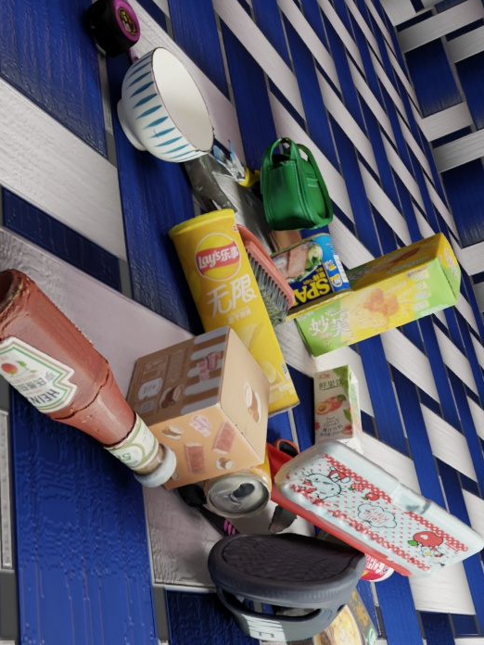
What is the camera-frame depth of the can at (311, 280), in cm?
107.9
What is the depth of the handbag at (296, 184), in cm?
112.0
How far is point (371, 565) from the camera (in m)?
0.962
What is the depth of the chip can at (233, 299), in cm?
87.2
